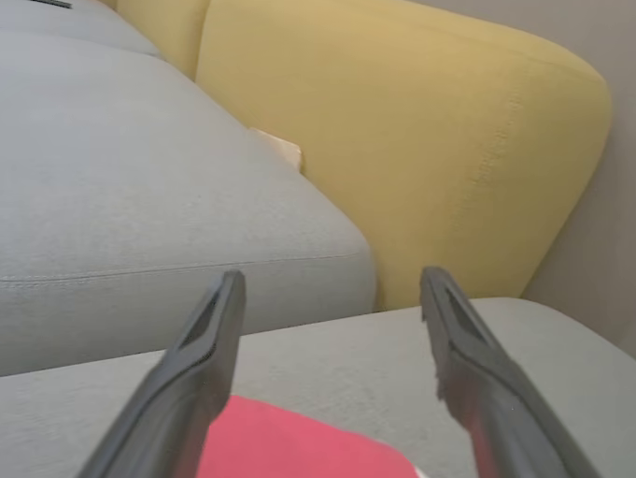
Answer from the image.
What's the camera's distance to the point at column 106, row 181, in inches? Its depth is about 21.9 in.
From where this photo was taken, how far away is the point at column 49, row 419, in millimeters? 264 mm from the camera.
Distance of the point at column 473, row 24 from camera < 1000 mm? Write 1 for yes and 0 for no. 1
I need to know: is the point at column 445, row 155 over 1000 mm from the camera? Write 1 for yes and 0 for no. 0
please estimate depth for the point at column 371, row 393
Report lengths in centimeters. Looks like 34.3 cm.
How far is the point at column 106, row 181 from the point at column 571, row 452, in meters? Estimated: 0.583 m.
